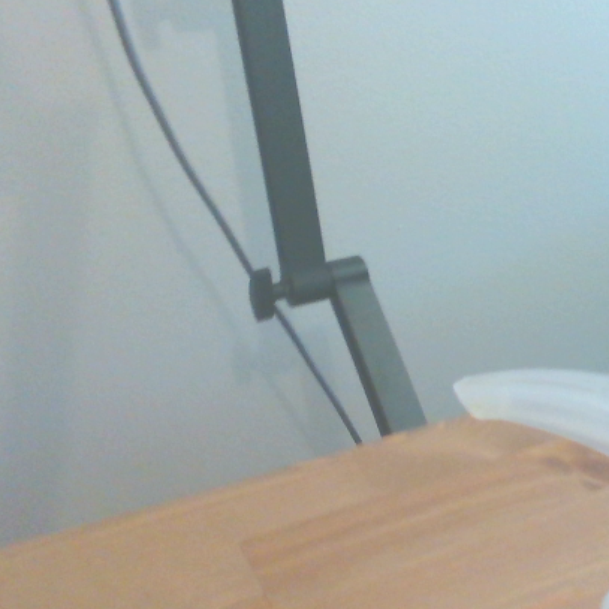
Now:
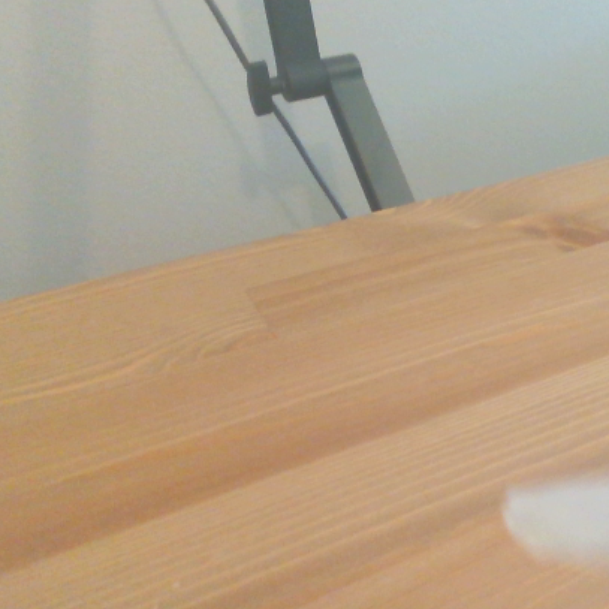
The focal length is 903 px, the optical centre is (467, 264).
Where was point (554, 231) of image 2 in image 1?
[577, 463]
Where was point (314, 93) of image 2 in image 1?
[319, 296]
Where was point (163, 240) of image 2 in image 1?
[149, 430]
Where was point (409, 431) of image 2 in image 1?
out of view
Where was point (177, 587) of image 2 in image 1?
out of view
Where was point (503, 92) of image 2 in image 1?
[506, 269]
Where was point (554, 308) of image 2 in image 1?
[585, 570]
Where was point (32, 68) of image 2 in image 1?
[23, 262]
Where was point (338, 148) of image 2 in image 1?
[338, 332]
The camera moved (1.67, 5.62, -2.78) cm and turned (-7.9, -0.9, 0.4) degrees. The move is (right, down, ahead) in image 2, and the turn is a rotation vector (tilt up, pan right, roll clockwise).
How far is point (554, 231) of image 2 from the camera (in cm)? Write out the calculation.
Same point in image 1: (577, 463)
Lens distortion: small
Corrected for the turn = (577, 463) rotated by (7.9, 0.9, -0.4) degrees = (590, 335)
Disparity in y = 335 - 231 = 104 px
Pixels from centre = 335 - 264 = 71 px
Depth = (focal length × move down - pixels from centre × move ahead) / disparity = (903 × 5.62 - 71 × (-2.78)) / 104 = (5074.86 - (-197.38)) / 104 = 5272.24 / 104 = 50.7 cm
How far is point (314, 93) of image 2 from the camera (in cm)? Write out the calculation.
Same point in image 1: (319, 296)
Lens distortion: small
Corrected for the turn = (319, 296) rotated by (7.9, 0.9, -0.4) degrees = (333, 172)
Disparity in y = 172 - 93 = 79 px
Pixels from centre = 172 - 264 = -92 px
Depth = (focal length × move down - pixels from centre × move ahead) / disparity = (903 × 5.62 - (-92) × (-2.78)) / 79 = (5074.86 - 255.76) / 79 = 4819.1 / 79 = 61.0 cm
